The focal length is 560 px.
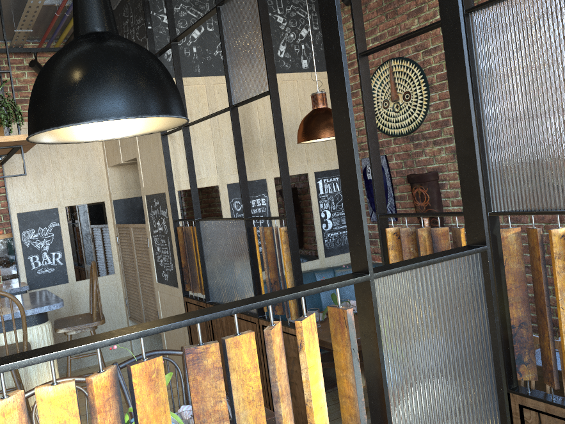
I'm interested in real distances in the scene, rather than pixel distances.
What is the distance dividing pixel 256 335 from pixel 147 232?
6.02 feet

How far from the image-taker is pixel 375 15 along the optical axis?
4.71 m

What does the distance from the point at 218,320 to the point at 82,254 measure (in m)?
2.34

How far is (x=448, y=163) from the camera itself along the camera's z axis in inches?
171

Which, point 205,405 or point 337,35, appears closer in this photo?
point 205,405

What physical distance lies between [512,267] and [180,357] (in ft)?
10.7

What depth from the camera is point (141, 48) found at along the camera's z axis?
5.59 feet

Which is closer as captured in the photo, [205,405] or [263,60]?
[205,405]

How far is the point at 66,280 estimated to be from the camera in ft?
17.9

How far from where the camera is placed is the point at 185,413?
2.02 meters

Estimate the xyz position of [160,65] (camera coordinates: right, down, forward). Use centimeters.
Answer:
(-38, -46, 174)

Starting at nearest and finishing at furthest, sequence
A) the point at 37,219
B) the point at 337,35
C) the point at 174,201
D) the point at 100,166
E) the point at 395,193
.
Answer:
1. the point at 337,35
2. the point at 174,201
3. the point at 395,193
4. the point at 37,219
5. the point at 100,166

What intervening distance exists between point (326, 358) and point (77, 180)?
305cm

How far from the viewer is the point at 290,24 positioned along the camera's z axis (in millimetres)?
4963

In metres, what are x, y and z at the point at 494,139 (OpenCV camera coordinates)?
(0.68, -0.23, 1.92)

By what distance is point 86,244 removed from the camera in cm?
558

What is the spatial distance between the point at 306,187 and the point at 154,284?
5.17 ft

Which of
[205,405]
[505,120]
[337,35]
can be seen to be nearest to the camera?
[205,405]

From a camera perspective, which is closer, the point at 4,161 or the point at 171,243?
the point at 171,243

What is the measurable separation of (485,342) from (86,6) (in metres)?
1.47

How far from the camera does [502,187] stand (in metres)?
1.92

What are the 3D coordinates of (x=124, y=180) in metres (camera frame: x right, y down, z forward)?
(-1.64, -0.33, 5.73)

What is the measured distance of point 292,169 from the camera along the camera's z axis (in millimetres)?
4924
